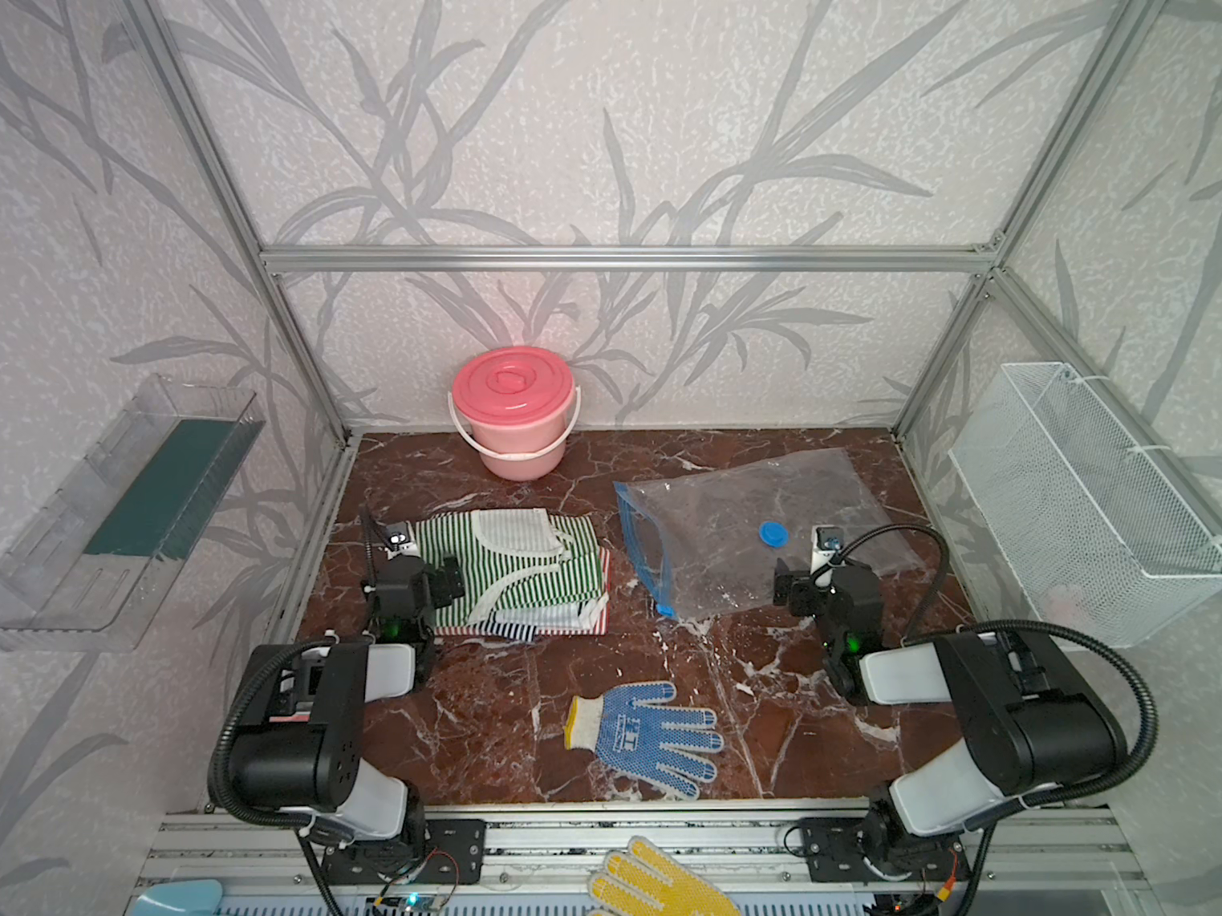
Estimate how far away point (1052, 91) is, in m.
0.798
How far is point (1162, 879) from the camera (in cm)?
71.8
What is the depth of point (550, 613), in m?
0.933
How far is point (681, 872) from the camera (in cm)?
73.3
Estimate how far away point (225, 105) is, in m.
0.800
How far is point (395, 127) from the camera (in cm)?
82.7
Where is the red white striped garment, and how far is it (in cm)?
(606, 561), 102.0 cm
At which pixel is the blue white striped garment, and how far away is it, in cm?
(518, 625), 92.0 cm
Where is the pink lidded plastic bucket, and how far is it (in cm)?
(517, 407), 101.0 cm
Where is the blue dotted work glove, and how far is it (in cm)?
(628, 727), 84.8 cm
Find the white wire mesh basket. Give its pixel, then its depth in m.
(1117, 553), 0.623 m
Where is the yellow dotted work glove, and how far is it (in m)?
(665, 911), 0.704 m
